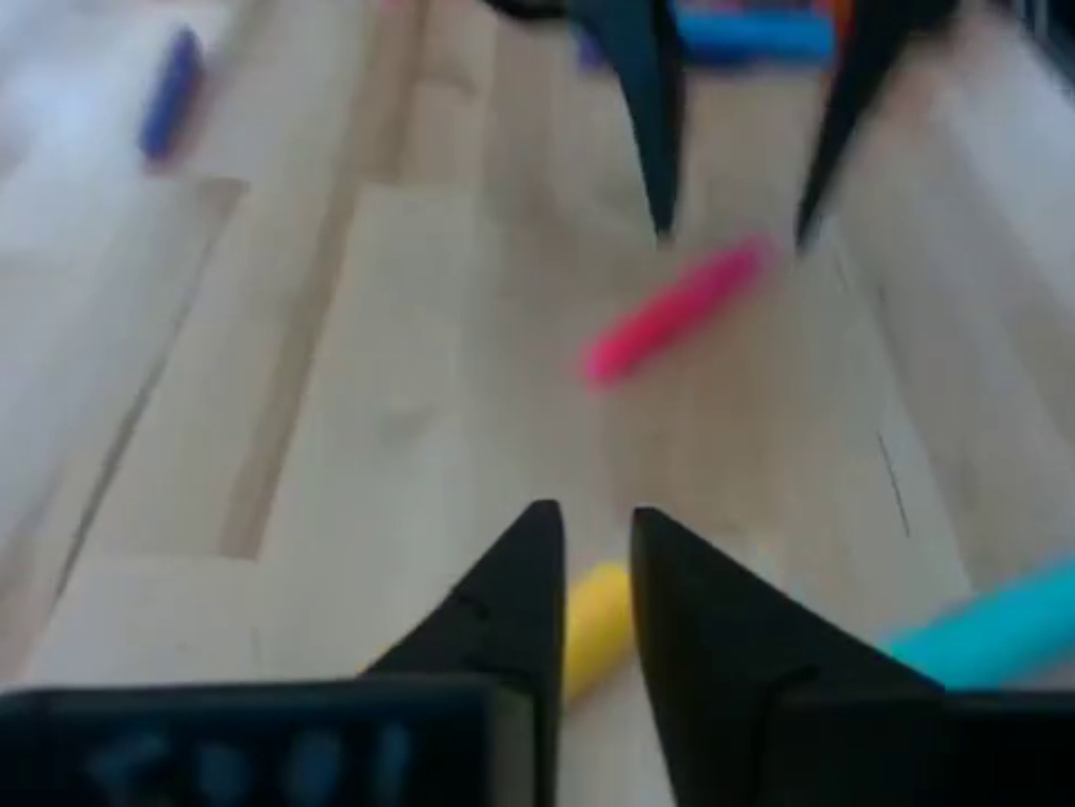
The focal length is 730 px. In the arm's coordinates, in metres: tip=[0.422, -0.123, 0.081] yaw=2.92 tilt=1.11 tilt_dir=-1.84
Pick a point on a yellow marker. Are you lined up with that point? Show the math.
Yellow marker: at (594, 628)
Going straight down, the gripper lands at: (562, 700)
Gap right in the image ≈ 0.006 m
Gap up in the image ≈ 0.010 m
Image right, in the arm's axes = (cos(yaw), sin(yaw)) = (cos(2.92), sin(2.92)) = (-0.976, 0.220)
Image up, in the arm's axes = (-sin(yaw), cos(yaw)) = (-0.220, -0.976)
Move = gap right · image right + gap up · image up = 0.006 · (-0.976, 0.220) + 0.010 · (-0.220, -0.976) = (-0.008, -0.008) m
New position = tip + move = (0.422, -0.123) + (-0.008, -0.008) = (0.414, -0.131) m
Length of the move = √((-0.008)² + (-0.008)²) = 0.011 m
Lined up (within 0.02 m)? 0.011 < 0.02, so yes
